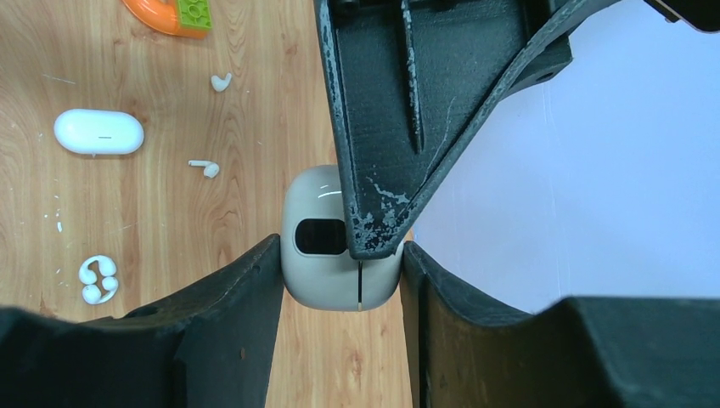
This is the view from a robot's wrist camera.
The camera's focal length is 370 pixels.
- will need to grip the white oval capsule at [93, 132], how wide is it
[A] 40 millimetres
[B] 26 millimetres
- A
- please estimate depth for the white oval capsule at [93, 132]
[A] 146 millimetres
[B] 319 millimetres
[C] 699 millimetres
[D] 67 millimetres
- B
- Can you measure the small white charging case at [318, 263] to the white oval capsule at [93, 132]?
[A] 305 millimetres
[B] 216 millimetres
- A
